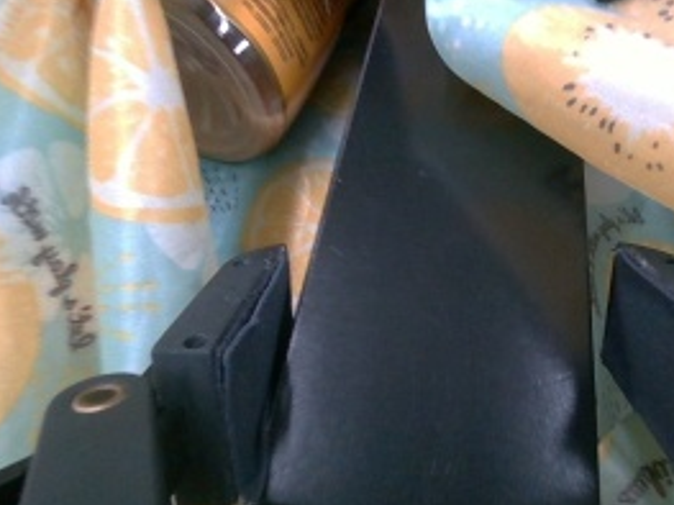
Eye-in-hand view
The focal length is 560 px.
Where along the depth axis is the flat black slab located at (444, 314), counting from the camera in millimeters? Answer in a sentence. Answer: It's roughly 85 millimetres from the lens.
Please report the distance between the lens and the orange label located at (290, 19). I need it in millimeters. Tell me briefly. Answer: 153 millimetres.
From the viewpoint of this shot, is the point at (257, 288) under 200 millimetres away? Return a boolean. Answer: True
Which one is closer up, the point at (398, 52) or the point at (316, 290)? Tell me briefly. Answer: The point at (316, 290), I think.
